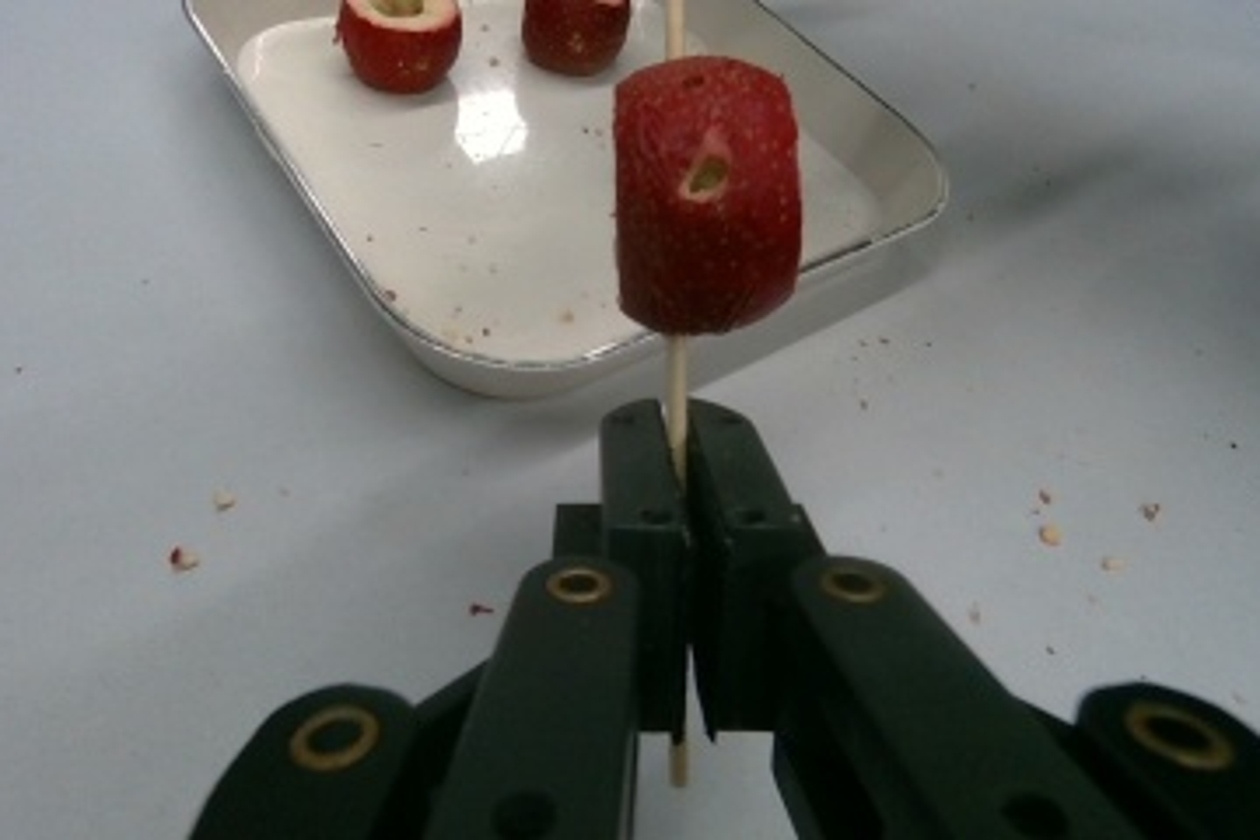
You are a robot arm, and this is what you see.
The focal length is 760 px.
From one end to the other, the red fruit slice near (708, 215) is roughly 28 millimetres.
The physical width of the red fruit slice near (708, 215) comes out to 18 millimetres.
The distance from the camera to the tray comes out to 175 millimetres.
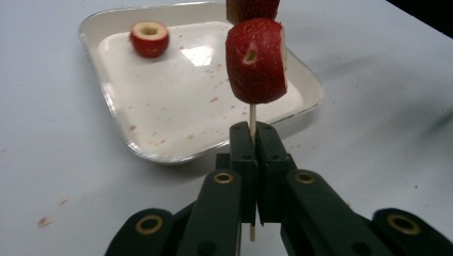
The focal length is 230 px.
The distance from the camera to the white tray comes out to 159 millimetres.
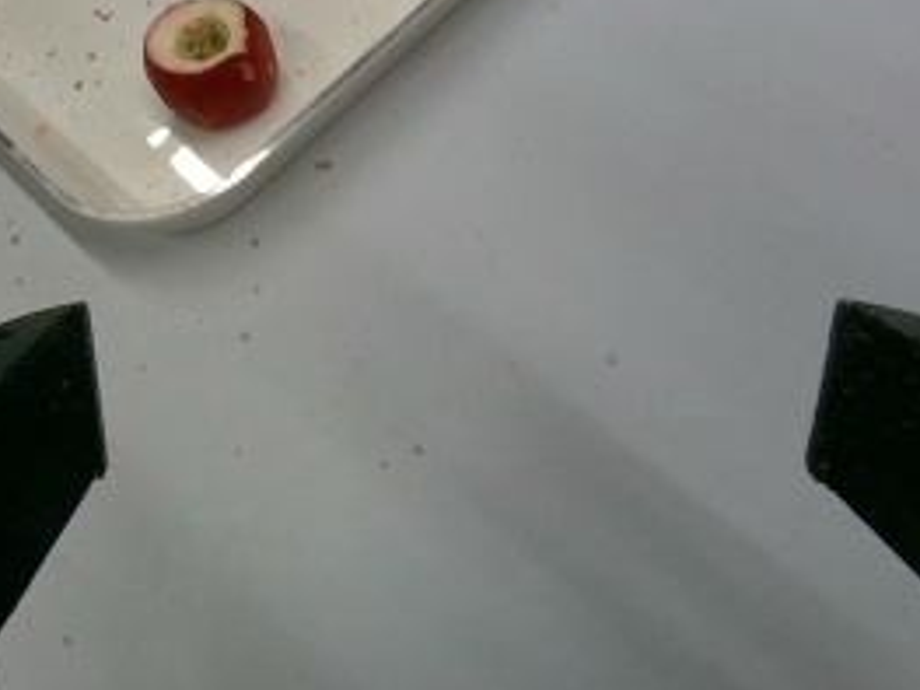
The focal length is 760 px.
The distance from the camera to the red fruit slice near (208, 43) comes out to 185 millimetres.
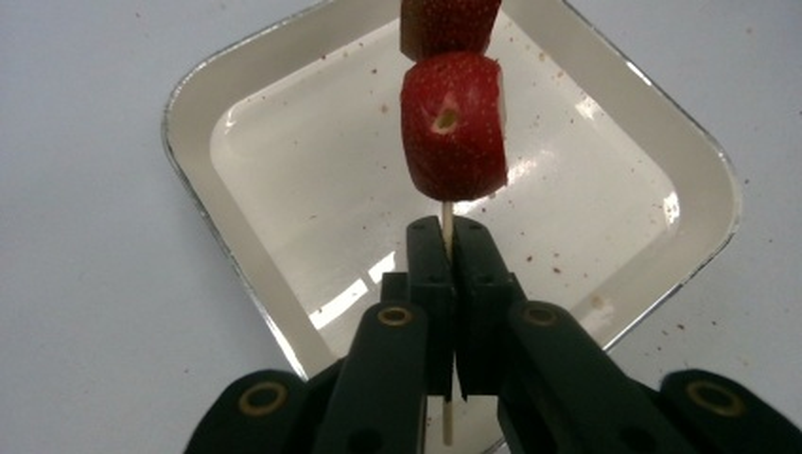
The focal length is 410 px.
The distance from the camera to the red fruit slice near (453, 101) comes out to 76 millimetres.
